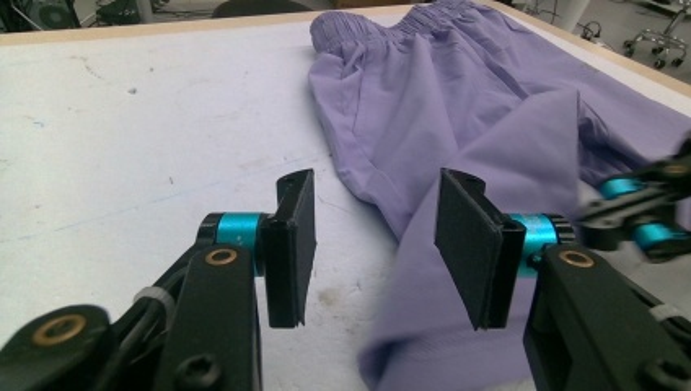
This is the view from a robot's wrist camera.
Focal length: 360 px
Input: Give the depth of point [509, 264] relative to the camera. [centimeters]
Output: The z-distance from the camera to point [509, 264] is 7.5 cm.
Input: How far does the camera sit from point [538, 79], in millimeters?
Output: Point [538, 79] appears at a camera distance of 347 mm.
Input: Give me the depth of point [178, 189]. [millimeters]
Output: Point [178, 189] appears at a camera distance of 189 mm.
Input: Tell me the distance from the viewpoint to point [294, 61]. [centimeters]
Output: From the lens, point [294, 61] is about 31.4 cm away.
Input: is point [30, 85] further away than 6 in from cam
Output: yes
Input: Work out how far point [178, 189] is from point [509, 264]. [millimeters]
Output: Taking depth into account, point [178, 189] and point [509, 264] are 169 mm apart.
